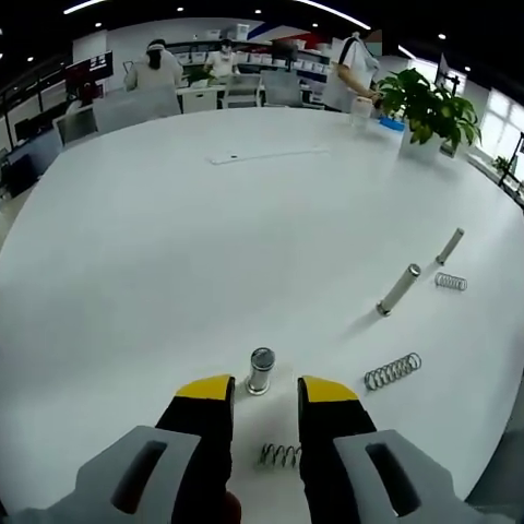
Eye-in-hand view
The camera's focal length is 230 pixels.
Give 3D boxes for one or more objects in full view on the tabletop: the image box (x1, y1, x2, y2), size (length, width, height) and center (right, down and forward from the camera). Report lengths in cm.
- metal cylinder: [246, 347, 275, 395]; [1.4, 1.2, 5.8]; [-0.2, 6.6, 12.2] cm

